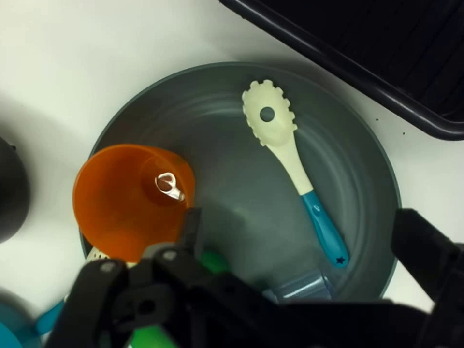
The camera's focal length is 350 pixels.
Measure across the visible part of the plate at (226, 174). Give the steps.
True size ~ 22.4 cm
Opposite edges: (161, 79), (393, 273)
Size in pixels = sqrt((393 - 161)**2 + (273 - 79)**2) = 302 px
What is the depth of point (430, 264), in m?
0.13
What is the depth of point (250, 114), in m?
0.27
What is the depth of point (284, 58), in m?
0.28
